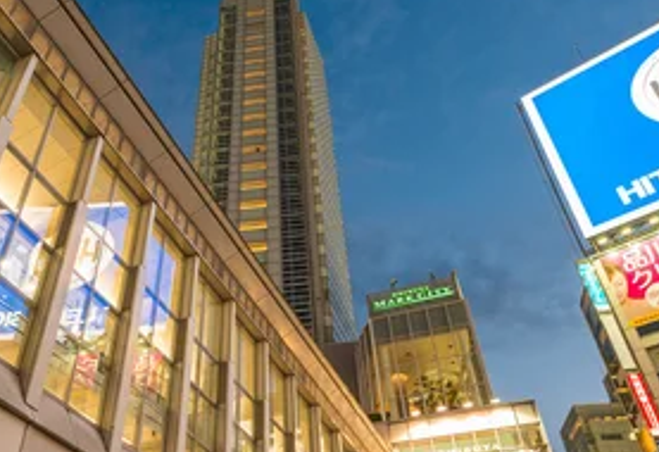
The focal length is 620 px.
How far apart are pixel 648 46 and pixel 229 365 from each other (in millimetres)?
15099

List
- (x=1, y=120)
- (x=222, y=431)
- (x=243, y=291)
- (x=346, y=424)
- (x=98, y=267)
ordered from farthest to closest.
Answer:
(x=346, y=424) > (x=243, y=291) > (x=222, y=431) > (x=98, y=267) > (x=1, y=120)

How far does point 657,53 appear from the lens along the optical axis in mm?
16607

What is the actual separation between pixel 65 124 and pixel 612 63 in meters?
14.9

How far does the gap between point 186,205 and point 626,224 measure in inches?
466

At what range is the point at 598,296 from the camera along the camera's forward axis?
39699mm

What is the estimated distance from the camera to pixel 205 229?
19129 millimetres

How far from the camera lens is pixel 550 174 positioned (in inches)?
680

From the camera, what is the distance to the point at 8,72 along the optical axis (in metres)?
12.9

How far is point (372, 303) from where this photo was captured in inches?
3068

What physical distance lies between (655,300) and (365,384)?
54152 millimetres

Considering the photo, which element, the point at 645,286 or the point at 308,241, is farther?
the point at 308,241

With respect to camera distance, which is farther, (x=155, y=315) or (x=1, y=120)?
(x=155, y=315)

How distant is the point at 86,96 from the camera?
572 inches

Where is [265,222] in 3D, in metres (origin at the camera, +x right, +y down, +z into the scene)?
(-8.39, -0.67, 78.77)

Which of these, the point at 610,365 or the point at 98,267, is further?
the point at 610,365

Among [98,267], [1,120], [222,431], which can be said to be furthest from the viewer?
[222,431]

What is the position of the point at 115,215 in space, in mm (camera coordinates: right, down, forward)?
(-5478, -309, 15495)

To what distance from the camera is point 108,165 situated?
15.5m

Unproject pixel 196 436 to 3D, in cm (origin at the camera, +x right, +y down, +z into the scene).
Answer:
(-361, 559, 1680)

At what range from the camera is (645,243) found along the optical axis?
19760 millimetres

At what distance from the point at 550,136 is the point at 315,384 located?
14818mm

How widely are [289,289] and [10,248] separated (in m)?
66.0
